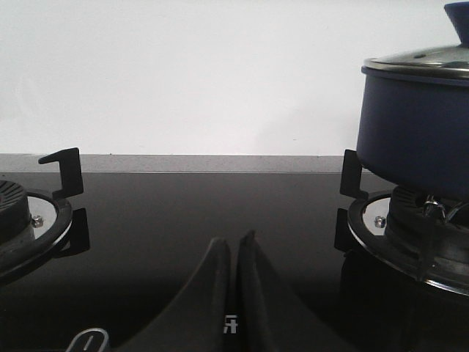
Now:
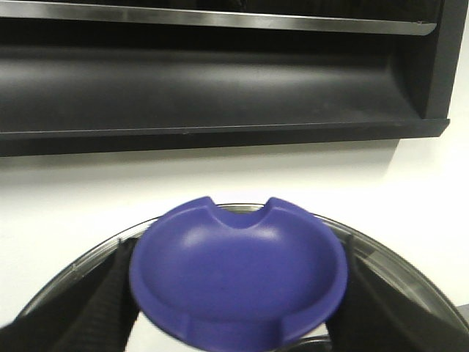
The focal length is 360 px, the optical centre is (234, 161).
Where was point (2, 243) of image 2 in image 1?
[159, 18]
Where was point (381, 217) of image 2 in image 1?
out of view
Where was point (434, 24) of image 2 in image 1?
out of view
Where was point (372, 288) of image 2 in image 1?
on the gripper
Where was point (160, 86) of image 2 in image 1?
out of view
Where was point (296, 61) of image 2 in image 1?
out of view
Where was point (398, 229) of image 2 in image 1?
out of view
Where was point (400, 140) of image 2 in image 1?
out of view
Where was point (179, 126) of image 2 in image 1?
out of view
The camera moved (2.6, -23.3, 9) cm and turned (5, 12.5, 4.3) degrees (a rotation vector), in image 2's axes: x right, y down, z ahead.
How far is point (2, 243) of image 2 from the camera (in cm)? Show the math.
In image 1: (159, 18)
Lens distortion: small
With the camera's turn undone = (159, 18) rotated by (-5, -12.5, -4.3) degrees = (65, 53)
Parallax in y = 53 − 243 = -190 px
Pixels from centre = 53 − 161 = -108 px
Depth = (focal length × move down − pixels from centre × move ahead) ÷ parallax = (360 × (-23.3) − (-108) × 9) ÷ (-190) = (-8388 − (-972)) ÷ (-190) = -7416 ÷ (-190) = 39.0 cm
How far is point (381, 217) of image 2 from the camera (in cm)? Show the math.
In image 1: out of view, so can't triangulate
Depth ≈ 53.3 cm
